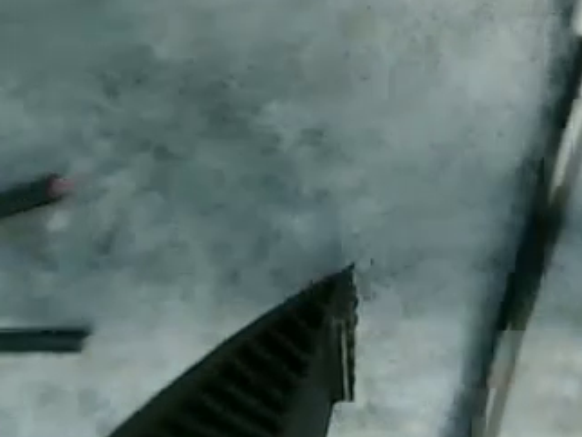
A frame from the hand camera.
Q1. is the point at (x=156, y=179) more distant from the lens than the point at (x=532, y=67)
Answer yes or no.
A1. Yes.

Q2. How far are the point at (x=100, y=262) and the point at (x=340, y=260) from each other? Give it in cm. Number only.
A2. 4.7

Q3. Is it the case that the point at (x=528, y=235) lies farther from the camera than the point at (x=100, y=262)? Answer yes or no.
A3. No.

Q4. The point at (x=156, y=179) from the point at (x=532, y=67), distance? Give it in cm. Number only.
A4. 7.1

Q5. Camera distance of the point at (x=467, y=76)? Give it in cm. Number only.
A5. 13.5

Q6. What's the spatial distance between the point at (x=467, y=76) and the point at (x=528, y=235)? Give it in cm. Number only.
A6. 2.9

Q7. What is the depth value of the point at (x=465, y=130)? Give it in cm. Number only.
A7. 13.6

